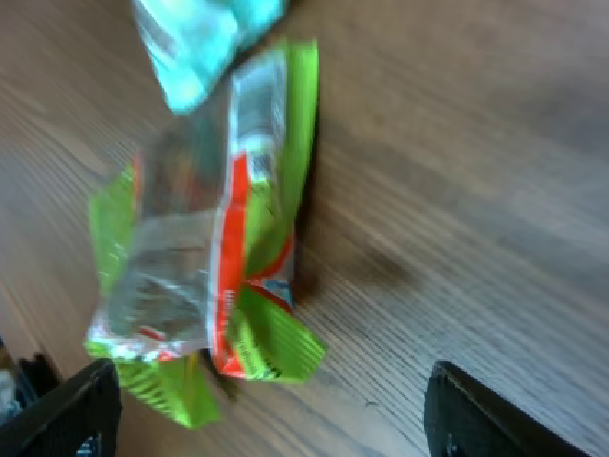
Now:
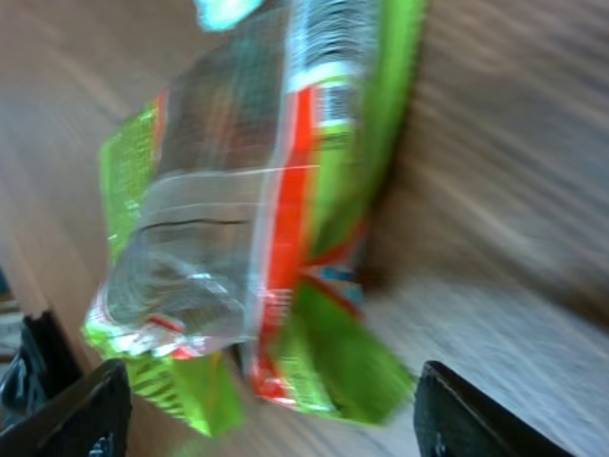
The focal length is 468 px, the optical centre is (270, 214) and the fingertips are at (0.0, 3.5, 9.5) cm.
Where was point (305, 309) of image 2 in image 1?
[250, 306]
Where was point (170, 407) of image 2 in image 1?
[157, 402]
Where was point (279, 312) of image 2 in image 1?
[229, 307]
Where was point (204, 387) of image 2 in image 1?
[184, 385]
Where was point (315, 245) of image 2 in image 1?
[252, 260]
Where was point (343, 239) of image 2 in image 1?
[275, 258]
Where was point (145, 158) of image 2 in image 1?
[128, 210]
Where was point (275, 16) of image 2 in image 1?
[219, 103]
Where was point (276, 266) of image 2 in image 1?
[224, 275]
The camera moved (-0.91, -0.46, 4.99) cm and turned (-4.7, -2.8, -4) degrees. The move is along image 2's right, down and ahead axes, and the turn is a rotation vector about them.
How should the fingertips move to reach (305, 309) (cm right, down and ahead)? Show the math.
In image 1: (250, 306)
Lens distortion: small
Without the rotation = (250, 306) rotated by (4.7, 2.8, 4) degrees = (268, 266)
Disparity in y = 266 − 309 = -43 px
Pixels from centre = 266 − 214 = 52 px
Depth = (focal length × move down − pixels from centre × move ahead) ÷ disparity = (468 × (-0.46) − 52 × 4.99) ÷ (-43) = (-215.28 − 259.48) ÷ (-43) = -474.76 ÷ (-43) = 11.0 cm
Right of the camera = (x − centre x) × depth ÷ focal length = (305 − 270) × 11.0 ÷ 468 = 0.8 cm
Down from the camera = (y − centre y) × depth ÷ focal length = (309 − 214) × 11.0 ÷ 468 = 2.2 cm
From the fingertips = (right, down, depth) − fingertips = (0.8, 2.2, 11.0) − (0.0, 3.5, 9.5) = (0.8, -1.3, 1.5) cm
If I closed now, would that point be between the fingertips? no
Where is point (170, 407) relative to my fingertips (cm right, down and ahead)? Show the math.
In image 1: (157, 402)
Lens distortion: small
Without the rotation = (157, 402) rotated by (4.7, 2.8, 4) degrees = (173, 350)
Disparity in y = 350 − 407 = -57 px
Pixels from centre = 350 − 214 = 136 px
Depth = (focal length × move down − pixels from centre × move ahead) ÷ disparity = (468 × (-0.46) − 136 × 4.99) ÷ (-57) = (-215.28 − 678.64) ÷ (-57) = -893.92 ÷ (-57) = 15.7 cm
Right of the camera = (x − centre x) × depth ÷ focal length = (170 − 270) × 15.7 ÷ 468 = -3.4 cm
Down from the camera = (y − centre y) × depth ÷ focal length = (407 − 214) × 15.7 ÷ 468 = 6.5 cm
From the fingertips = (right, down, depth) − fingertips = (-3.4, 6.5, 15.7) − (0.0, 3.5, 9.5) = (-3.4, 3.0, 6.2) cm
If I closed now, would that point be between the fingertips? no
